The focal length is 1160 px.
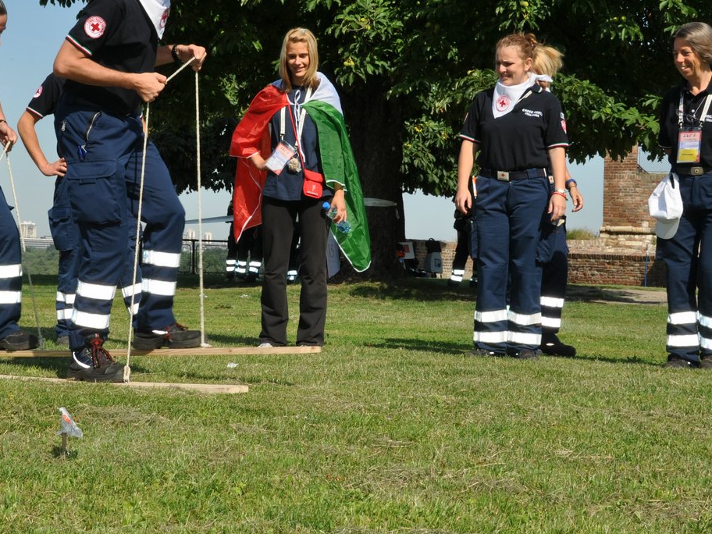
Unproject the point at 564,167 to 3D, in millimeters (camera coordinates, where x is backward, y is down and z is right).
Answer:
(-8380, -710, 1473)

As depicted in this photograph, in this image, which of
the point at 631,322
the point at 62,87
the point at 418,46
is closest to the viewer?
the point at 62,87

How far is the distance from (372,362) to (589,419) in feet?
7.50

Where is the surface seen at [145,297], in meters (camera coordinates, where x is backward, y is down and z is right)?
(-7.70, 0.21, -1.41)

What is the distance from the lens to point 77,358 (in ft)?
20.9

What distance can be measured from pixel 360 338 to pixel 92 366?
4373 millimetres

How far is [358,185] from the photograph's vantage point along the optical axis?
8.56 meters

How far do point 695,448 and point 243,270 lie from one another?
21.6m

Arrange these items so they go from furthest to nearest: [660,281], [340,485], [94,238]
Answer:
[660,281], [94,238], [340,485]

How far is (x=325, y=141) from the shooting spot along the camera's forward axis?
326 inches

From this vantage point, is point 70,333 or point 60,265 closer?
point 70,333

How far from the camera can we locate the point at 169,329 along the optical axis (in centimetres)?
788

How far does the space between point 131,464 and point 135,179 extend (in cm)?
305

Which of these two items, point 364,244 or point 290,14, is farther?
point 290,14

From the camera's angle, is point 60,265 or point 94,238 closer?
point 94,238

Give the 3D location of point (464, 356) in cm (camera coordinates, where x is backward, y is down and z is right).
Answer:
(-837, 63, 77)

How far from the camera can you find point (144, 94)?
20.6ft

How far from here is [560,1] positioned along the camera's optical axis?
686 inches

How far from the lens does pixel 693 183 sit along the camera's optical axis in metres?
8.08

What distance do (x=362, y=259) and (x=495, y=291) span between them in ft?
3.27

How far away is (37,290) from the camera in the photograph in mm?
21178

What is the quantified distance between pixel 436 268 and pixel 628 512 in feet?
110

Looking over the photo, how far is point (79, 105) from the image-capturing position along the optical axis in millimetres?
6505
